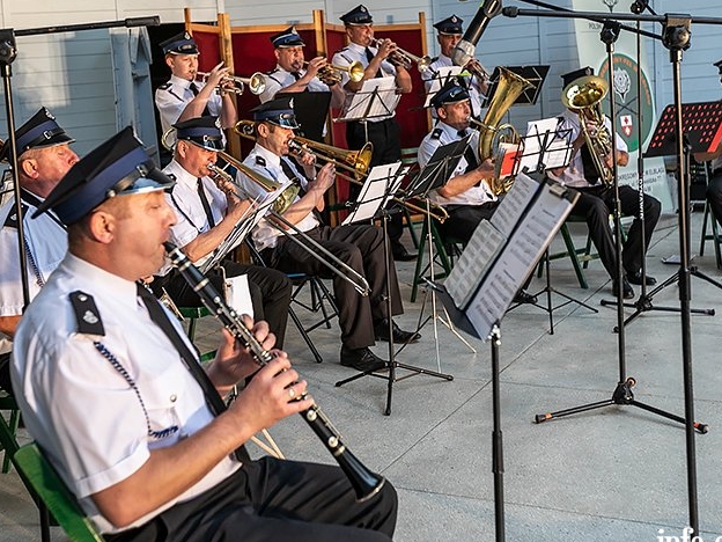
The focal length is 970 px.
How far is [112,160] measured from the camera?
2299 mm

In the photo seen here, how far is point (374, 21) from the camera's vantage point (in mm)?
10801

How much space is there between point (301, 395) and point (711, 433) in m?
2.71

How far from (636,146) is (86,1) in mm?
5741

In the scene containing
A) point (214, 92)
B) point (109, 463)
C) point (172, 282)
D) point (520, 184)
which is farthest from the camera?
point (214, 92)

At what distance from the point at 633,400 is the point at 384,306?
1.80 metres

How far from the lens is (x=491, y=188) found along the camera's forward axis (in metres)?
6.99

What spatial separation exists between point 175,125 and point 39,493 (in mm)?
3552

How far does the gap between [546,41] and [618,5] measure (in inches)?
44.2

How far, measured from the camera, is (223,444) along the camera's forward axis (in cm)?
217

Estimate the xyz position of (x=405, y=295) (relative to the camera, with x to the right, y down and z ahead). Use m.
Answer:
(0.33, 0.19, 7.33)

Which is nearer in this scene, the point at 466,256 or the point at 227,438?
the point at 227,438

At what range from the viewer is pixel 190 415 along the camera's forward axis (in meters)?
2.38

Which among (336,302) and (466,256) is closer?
(466,256)

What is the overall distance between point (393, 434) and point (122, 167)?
2.59 metres

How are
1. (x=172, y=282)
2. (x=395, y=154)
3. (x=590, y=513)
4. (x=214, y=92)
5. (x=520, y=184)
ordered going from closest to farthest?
(x=520, y=184), (x=590, y=513), (x=172, y=282), (x=214, y=92), (x=395, y=154)

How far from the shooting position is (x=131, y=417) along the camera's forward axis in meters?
2.09

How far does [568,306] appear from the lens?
676 cm

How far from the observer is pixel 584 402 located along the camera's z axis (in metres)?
4.85

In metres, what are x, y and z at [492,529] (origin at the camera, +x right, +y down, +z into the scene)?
(0.48, 0.94, 3.58)

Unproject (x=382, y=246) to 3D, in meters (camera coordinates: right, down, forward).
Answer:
(0.13, -0.15, 5.99)

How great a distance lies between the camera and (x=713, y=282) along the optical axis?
6.62 meters

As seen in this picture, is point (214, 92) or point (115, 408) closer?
point (115, 408)
